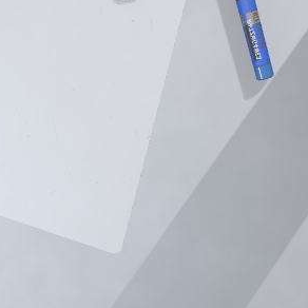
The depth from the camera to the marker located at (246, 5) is 0.34 metres.
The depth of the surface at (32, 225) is 0.48 metres.
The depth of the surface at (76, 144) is 0.44 metres.
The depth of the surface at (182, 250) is 0.45 metres.
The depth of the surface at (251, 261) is 0.44 metres.
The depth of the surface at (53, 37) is 0.41 metres.
